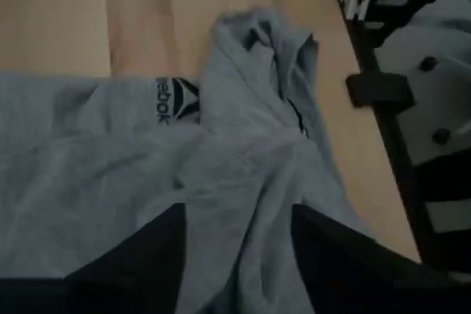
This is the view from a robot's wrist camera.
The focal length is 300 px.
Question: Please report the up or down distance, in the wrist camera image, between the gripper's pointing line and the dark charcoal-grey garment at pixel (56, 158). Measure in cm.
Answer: up 0.5 centimeters

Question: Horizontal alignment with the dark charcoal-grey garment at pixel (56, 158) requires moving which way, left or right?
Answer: left

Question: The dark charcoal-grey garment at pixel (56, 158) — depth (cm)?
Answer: 16.0 centimeters

